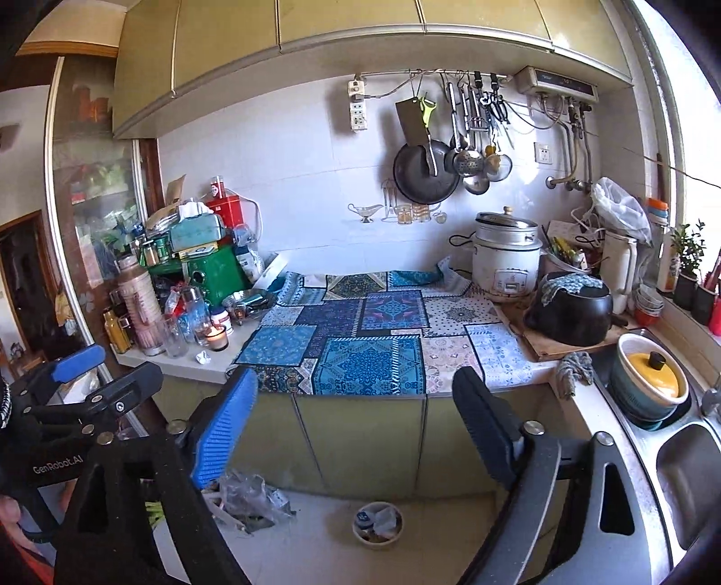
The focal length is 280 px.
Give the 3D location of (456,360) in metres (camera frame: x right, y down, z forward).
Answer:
(0.245, 0.148, 0.611)

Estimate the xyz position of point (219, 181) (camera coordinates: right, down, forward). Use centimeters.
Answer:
(-53.5, -46.9, 95.6)

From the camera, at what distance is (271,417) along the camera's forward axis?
0.733 metres

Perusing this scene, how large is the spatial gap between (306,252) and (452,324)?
632 millimetres

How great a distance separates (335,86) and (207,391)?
1.129 meters

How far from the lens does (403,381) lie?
1.892ft

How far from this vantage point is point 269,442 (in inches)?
31.59

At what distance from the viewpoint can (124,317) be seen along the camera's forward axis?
2.431 feet

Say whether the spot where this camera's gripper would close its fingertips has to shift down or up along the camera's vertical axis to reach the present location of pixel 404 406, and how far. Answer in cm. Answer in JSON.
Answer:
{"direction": "down", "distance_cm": 22.8}

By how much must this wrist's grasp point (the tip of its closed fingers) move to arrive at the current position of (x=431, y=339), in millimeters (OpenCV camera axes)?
(206, 73, 575)

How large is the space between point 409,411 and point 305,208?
0.803 meters

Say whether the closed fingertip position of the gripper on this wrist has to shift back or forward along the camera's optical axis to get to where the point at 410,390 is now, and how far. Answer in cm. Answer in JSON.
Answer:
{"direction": "forward", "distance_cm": 44.7}

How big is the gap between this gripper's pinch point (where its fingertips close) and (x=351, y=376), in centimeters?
49.9

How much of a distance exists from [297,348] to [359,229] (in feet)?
1.715

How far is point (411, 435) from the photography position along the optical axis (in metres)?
0.683

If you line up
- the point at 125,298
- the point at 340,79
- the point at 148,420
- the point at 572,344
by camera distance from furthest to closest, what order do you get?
the point at 148,420 > the point at 340,79 > the point at 125,298 > the point at 572,344

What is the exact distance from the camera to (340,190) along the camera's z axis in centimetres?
97.7

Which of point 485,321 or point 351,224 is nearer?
point 485,321

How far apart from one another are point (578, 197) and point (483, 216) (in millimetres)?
547

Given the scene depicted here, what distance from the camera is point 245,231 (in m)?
0.986

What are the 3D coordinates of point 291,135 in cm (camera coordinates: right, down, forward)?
(-23.0, -61.4, 90.4)

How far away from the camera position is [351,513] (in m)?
0.877

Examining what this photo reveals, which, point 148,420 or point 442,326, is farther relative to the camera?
point 148,420

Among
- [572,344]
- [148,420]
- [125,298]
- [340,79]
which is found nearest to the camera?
[572,344]

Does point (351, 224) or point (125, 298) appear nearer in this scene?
point (125, 298)

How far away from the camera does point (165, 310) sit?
773 millimetres

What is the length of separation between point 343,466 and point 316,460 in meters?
0.091
